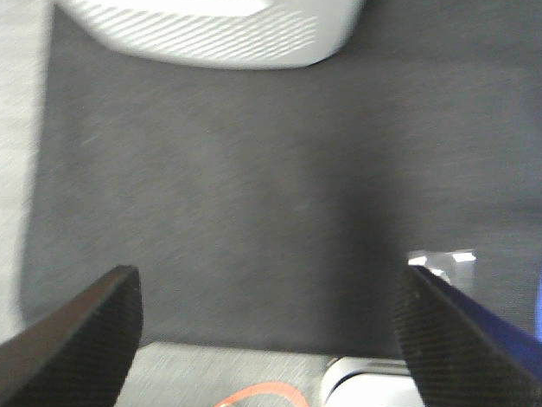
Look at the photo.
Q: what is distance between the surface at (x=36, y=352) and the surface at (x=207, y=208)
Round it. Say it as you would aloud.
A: thirty-two centimetres
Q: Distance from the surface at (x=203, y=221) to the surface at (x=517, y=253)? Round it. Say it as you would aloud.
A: twenty-eight centimetres
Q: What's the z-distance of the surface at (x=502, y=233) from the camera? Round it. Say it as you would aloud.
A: thirty-eight centimetres
